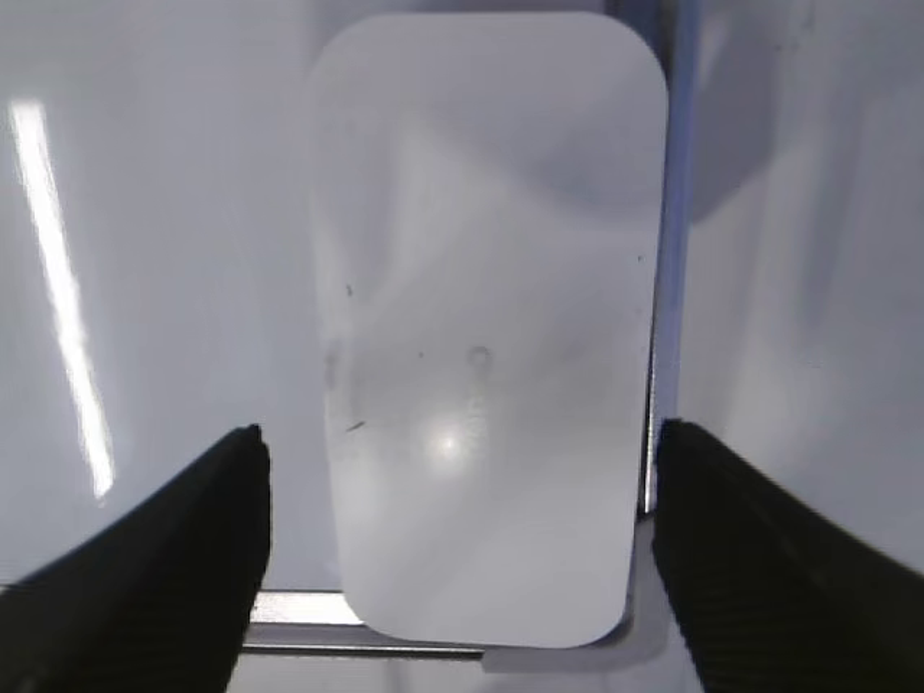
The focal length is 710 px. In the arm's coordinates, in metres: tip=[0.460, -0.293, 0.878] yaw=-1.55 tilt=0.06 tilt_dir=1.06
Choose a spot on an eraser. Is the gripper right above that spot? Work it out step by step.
Eraser: pixel (485, 316)
Where the gripper would land: (462, 397)
Offset right in the image ≈ 0.004 m
Offset up in the image ≈ 0.017 m
Image right, in the arm's axes = (cos(yaw), sin(yaw)) = (cos(-1.55), sin(-1.55)) = (0.021, -1.000)
Image up, in the arm's axes = (-sin(yaw), cos(yaw)) = (1.000, 0.021)
Move = offset right * image right + offset up * image up = 0.004 * (0.021, -1.000) + 0.017 * (1.000, 0.021) = (0.017, -0.004) m
New position = tip + move = (0.460, -0.293) + (0.017, -0.004) = (0.477, -0.297) m
Length of the move = sqrt(0.017^2 + (-0.004)^2) = 0.017 m
Lined up (within 0.02 m)? 0.017 < 0.02, so yes
